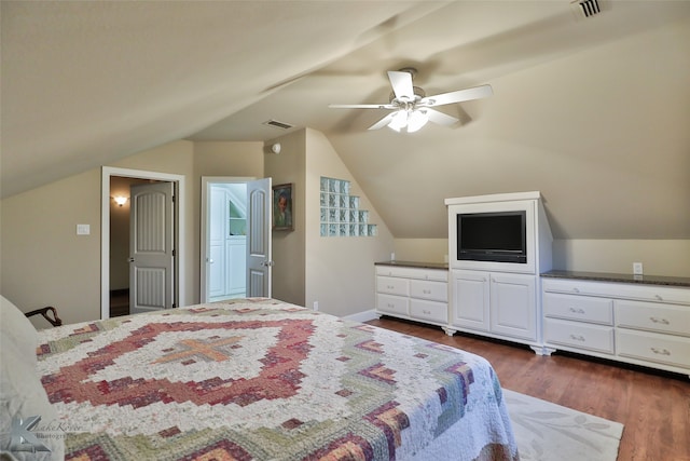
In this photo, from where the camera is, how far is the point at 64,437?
86 cm

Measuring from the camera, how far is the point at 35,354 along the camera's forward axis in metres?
1.26

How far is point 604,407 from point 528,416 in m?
0.61

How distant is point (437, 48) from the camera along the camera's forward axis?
2332 mm

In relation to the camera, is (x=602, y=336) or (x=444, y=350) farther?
(x=602, y=336)

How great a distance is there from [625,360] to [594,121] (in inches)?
84.4

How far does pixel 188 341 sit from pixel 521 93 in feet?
10.2

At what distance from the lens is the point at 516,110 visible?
303cm

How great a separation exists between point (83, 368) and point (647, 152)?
4.02m

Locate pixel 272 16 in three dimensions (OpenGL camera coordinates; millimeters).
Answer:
(-237, 694, -1104)

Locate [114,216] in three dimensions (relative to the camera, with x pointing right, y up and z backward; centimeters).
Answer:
(-435, 26, -641)

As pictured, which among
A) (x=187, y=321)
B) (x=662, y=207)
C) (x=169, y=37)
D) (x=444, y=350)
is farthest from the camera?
(x=662, y=207)

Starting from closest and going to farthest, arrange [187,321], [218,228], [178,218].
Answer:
1. [187,321]
2. [178,218]
3. [218,228]

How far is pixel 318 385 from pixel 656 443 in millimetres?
2204

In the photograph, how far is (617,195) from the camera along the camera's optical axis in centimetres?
324

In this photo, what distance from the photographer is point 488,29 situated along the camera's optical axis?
6.96 ft

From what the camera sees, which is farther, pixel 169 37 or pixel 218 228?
pixel 218 228

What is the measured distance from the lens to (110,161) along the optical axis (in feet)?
11.6

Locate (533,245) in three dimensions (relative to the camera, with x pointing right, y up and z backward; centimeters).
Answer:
(198, -16, -358)

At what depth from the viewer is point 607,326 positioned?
3164 millimetres

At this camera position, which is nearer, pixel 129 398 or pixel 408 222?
pixel 129 398

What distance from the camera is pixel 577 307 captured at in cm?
334

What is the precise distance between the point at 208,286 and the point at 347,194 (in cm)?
220
